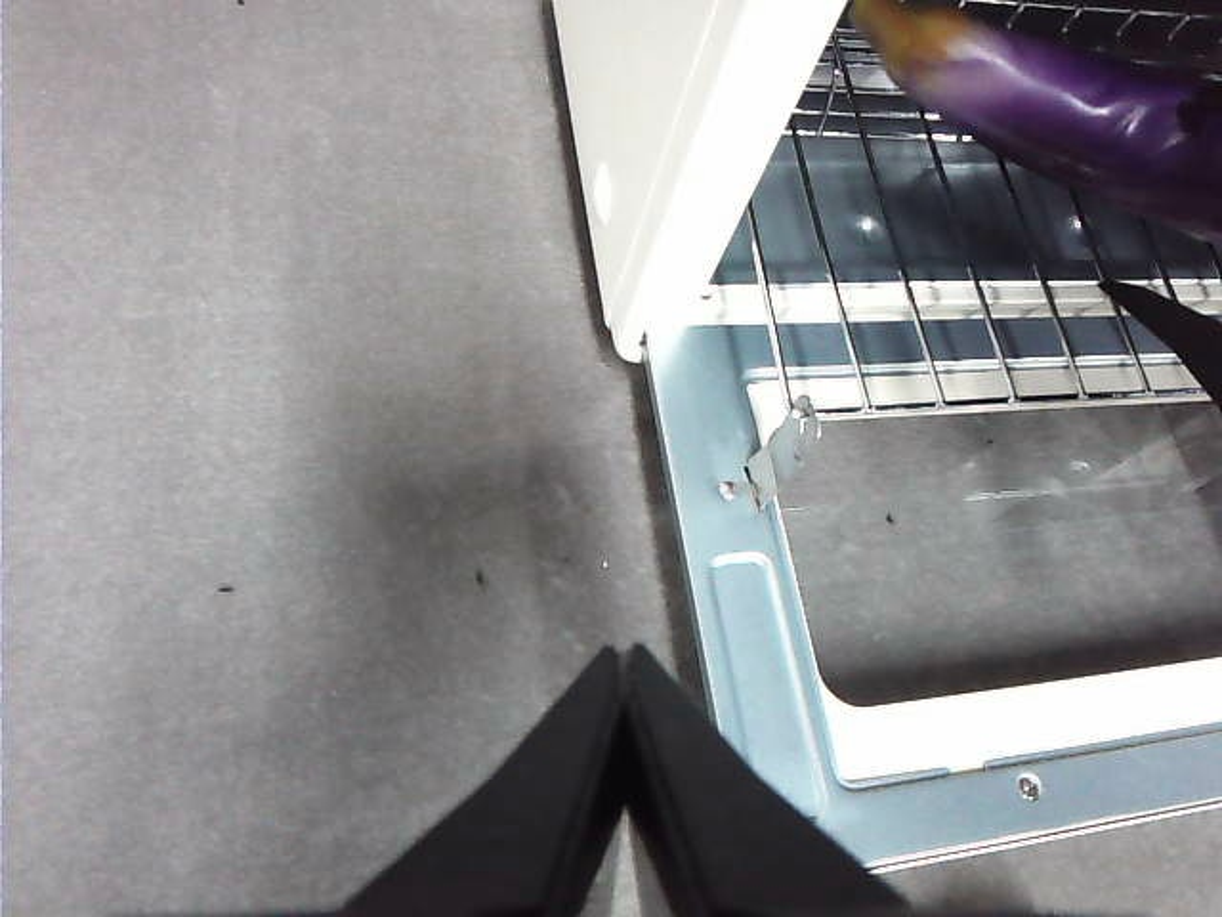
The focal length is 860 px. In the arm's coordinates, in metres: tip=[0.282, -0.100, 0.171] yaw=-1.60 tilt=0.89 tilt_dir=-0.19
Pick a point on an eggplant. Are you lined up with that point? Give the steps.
Eggplant: at (1070, 106)
Where the gripper would land if lowered straight down: (534, 813)
Offset right in the image ≈ 0.125 m
Offset up in the image ≈ 0.163 m
Image right, in the arm's axes = (cos(yaw), sin(yaw)) = (cos(-1.60), sin(-1.60)) = (-0.029, -1.000)
Image up, in the arm's axes = (-sin(yaw), cos(yaw)) = (1.000, -0.029)
Move = offset right · image right + offset up · image up = 0.125 · (-0.029, -1.000) + 0.163 · (1.000, -0.029) = (0.159, -0.130) m
Target = tip + move = (0.282, -0.100) + (0.159, -0.130) = (0.441, -0.230) m
Distance to move = √(0.159² + (-0.130)²) = 0.205 m
Lined up (within 0.02 m)? 0.205 ≥ 0.02, so no
